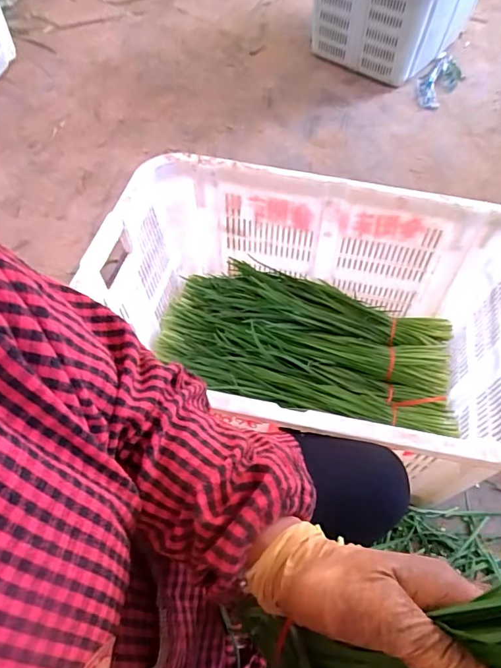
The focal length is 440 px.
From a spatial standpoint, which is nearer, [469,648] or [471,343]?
[469,648]

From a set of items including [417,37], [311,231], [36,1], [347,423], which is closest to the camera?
[347,423]

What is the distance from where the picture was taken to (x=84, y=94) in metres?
1.412

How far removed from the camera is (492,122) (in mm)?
1398

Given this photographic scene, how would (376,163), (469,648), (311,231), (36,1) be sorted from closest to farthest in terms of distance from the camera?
(469,648), (311,231), (376,163), (36,1)

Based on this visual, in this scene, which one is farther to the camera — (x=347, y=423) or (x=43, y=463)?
(x=347, y=423)

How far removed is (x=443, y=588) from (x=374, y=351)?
678mm

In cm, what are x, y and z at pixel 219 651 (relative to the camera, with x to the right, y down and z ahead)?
(-2.7, 28.7, 37.2)

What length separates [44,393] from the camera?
22.0 cm

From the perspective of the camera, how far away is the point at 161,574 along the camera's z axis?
1.117 ft

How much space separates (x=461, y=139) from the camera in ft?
4.510

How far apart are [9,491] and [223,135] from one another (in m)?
1.370

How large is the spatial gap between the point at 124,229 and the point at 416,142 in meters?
1.050

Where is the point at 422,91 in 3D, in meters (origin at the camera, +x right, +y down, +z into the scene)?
(0.567, -0.779, 1.517)

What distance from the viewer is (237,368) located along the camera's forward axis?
2.650ft

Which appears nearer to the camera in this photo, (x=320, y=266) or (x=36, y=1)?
(x=320, y=266)

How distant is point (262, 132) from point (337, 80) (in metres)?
0.455

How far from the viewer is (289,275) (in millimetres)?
944

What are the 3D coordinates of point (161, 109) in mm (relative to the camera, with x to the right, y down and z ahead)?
(-266, -675, 1467)

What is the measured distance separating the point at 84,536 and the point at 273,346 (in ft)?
2.069

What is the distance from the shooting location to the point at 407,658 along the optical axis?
18.2 cm

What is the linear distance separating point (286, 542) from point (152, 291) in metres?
0.678

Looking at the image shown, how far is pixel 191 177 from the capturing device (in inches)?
32.11
